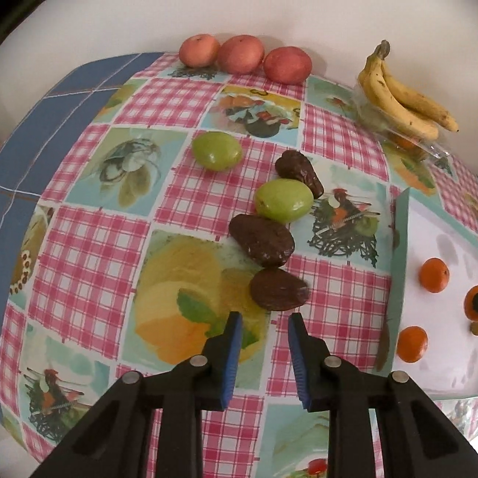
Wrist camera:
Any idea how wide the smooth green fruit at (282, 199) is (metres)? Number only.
0.047
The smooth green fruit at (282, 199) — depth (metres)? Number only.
0.176
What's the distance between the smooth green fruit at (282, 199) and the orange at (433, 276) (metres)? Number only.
0.180
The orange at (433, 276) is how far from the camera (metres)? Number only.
0.190
